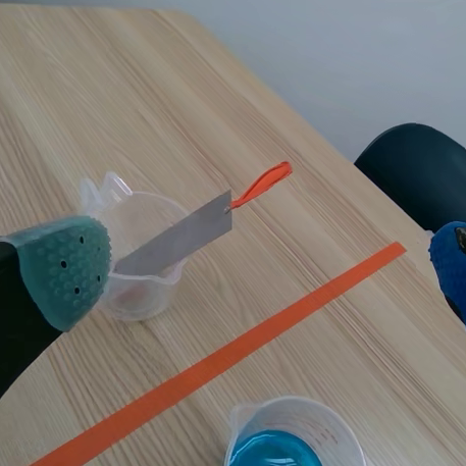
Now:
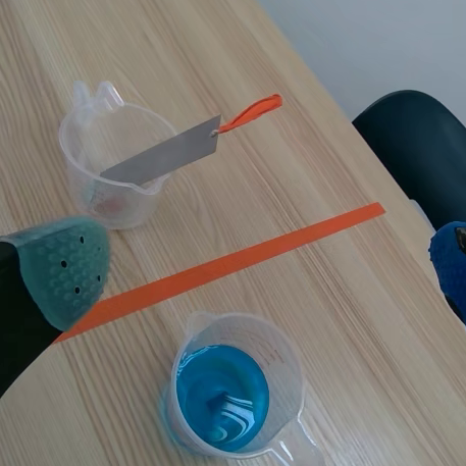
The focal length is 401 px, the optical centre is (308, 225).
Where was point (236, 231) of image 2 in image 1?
[260, 300]
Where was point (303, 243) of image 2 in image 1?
[330, 298]
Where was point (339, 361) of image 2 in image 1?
[390, 422]
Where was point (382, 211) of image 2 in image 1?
[403, 250]
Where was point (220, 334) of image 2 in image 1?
[265, 421]
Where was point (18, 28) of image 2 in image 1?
[20, 132]
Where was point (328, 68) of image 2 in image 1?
[319, 113]
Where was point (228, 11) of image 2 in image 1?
[217, 79]
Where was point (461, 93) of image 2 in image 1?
[453, 115]
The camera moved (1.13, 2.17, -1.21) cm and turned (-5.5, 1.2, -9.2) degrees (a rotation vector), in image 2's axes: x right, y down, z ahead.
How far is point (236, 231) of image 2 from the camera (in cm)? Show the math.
Same point in image 1: (260, 300)
Lens distortion: small
With the camera's turn undone = (260, 300) rotated by (5.5, -1.2, 9.2) degrees = (244, 252)
Parallax in y = 252 − 231 = 21 px
Pixels from centre = 252 − 225 = 27 px
Depth = (focal length × move down − pixels from centre × move ahead) ÷ parallax = (401 × 2.17 − 27 × (-1.21)) ÷ 21 = (870.17 − (-32.67)) ÷ 21 = 902.84 ÷ 21 = 43.0 cm
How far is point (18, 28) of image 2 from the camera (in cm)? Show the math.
Same point in image 1: (20, 132)
Lens distortion: too large to triangulate
Depth by eye ≈ 44.9 cm
